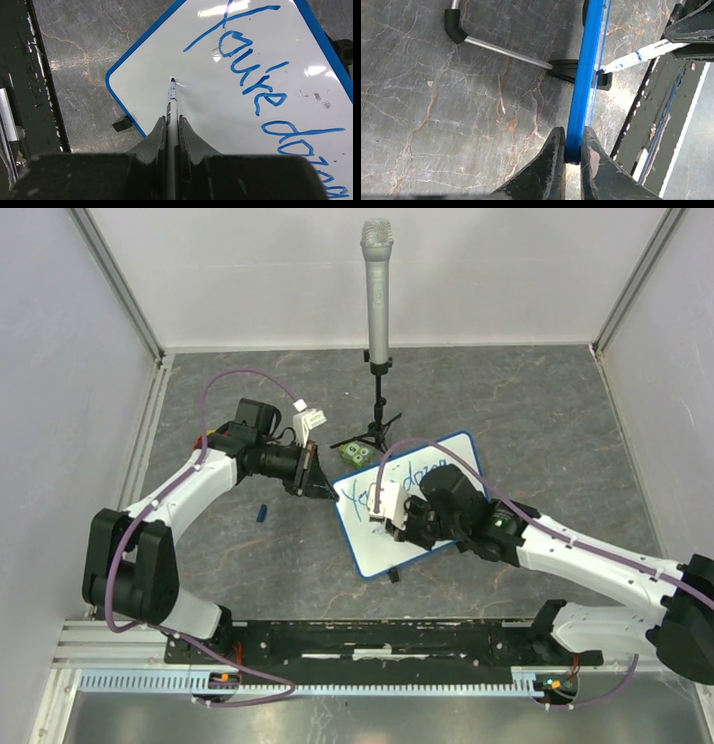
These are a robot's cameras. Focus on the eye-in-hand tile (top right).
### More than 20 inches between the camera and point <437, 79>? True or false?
false

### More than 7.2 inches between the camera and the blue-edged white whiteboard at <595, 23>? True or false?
false

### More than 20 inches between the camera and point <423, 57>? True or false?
false

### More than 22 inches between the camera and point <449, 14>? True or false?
false

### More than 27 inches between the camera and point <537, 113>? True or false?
false

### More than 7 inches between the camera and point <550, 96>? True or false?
true

